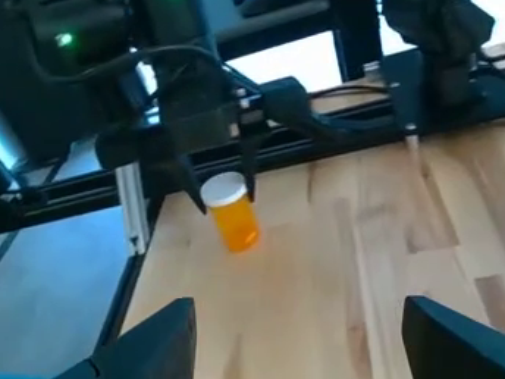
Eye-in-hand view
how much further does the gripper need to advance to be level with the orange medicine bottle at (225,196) 32.7 cm
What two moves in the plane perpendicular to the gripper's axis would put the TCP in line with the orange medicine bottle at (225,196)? 4.4 cm to the left, then 6.6 cm down
